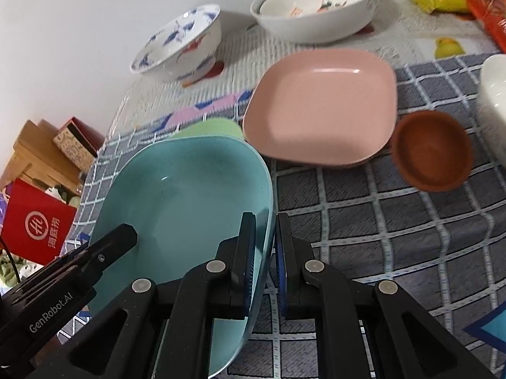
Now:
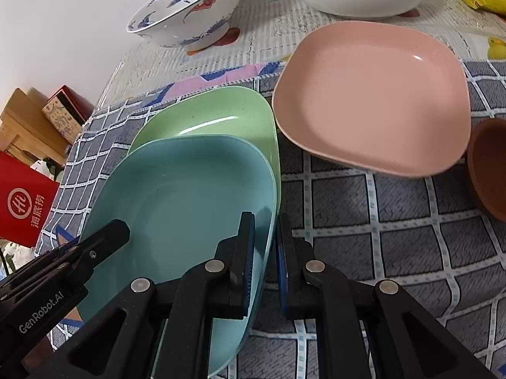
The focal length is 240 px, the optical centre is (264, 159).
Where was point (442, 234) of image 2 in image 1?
[381, 207]
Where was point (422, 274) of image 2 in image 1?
[359, 237]
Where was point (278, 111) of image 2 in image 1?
[247, 131]
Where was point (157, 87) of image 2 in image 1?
[160, 117]
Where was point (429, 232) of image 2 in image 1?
[368, 206]
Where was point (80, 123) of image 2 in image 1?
[91, 151]
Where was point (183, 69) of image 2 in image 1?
[180, 100]
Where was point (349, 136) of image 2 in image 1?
[303, 141]
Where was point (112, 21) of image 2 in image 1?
[115, 59]
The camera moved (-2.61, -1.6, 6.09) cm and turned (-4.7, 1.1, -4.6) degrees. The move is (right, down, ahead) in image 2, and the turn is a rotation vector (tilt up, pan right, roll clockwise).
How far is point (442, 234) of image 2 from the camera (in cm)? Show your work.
In image 1: (381, 207)
Lens distortion: too large to triangulate
Depth: about 11.3 cm
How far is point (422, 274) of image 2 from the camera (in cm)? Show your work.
In image 1: (359, 237)
Lens distortion: too large to triangulate
Depth: about 9.9 cm
